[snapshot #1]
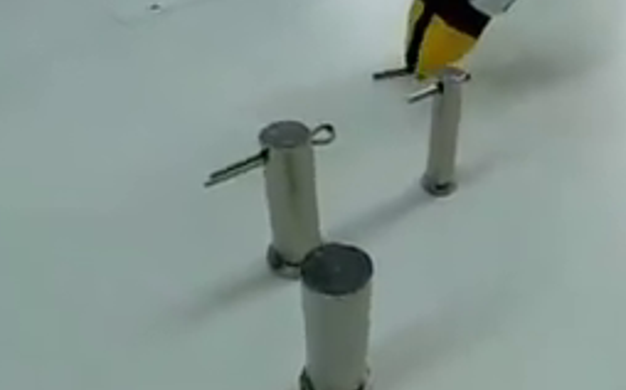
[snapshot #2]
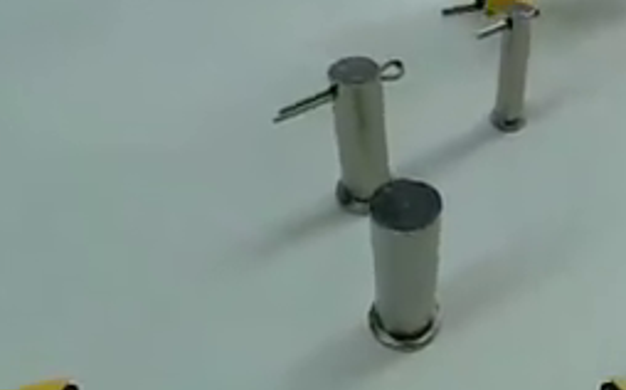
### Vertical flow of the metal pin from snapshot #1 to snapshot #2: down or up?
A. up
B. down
A

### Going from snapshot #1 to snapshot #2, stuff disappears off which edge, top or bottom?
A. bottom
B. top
B

